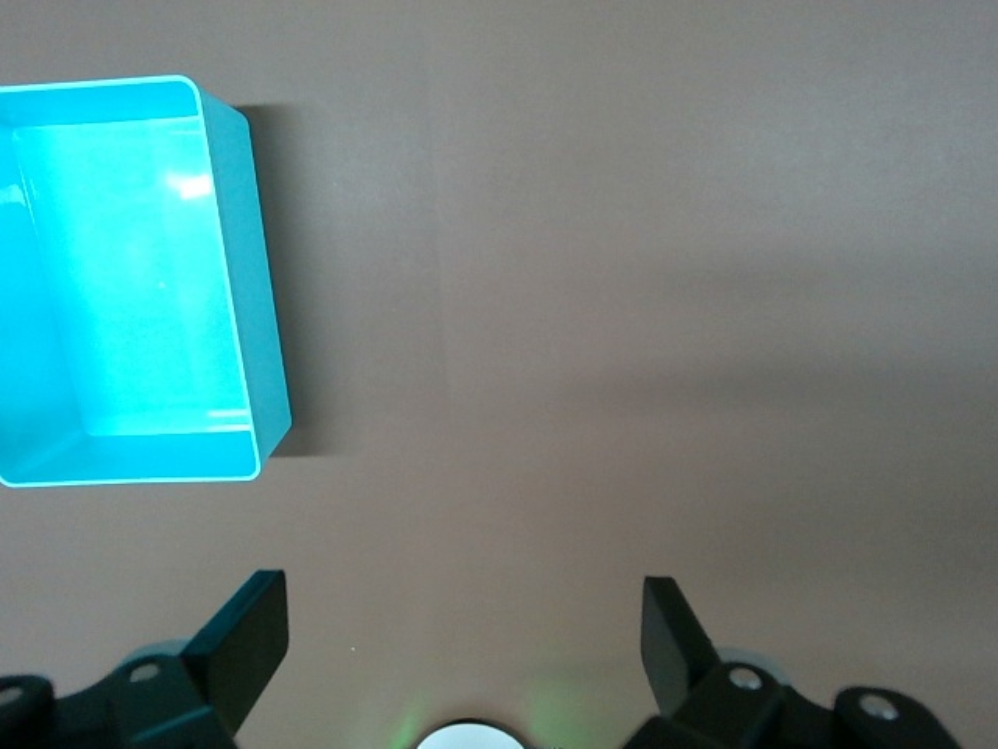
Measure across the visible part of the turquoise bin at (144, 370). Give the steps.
Physical span ≈ 33.0 cm
Opposite edges: (133, 78), (146, 480)
Apparent span = √((146 − 133)² + (480 − 78)²) = 402 px
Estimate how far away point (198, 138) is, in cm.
54.1
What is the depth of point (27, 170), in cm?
55.5
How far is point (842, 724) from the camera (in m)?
0.096
